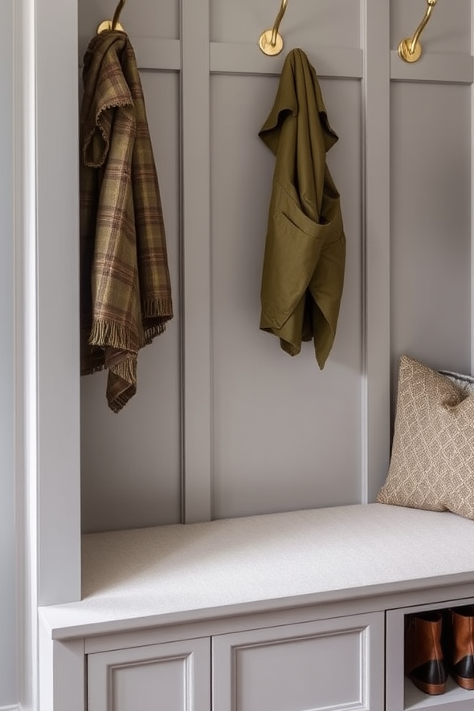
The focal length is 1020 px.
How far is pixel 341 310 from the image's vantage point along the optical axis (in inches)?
116

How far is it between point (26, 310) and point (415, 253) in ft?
3.97

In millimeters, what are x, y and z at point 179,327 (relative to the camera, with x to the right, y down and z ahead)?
(-156, -76, 2764)

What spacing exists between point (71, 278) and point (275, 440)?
88 centimetres

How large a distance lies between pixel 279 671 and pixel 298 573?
0.22 meters

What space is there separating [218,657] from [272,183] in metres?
1.23

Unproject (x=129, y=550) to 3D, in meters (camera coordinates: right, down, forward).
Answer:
(-0.27, 0.49, 2.62)

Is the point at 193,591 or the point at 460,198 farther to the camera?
the point at 460,198

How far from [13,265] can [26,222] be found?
0.54 ft

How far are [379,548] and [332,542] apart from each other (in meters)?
0.12

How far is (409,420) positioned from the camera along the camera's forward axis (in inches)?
114

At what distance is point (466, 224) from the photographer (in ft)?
9.99

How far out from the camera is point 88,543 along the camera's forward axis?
105 inches

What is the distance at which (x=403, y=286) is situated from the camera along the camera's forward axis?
3.00 metres

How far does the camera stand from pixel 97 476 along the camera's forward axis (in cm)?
276

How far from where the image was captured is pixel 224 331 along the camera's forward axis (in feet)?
9.27

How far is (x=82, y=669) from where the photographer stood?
2.26 meters

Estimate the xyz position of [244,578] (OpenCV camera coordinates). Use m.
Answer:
(0.02, 0.52, 2.42)

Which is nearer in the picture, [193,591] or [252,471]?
[193,591]

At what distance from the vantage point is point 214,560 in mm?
2529
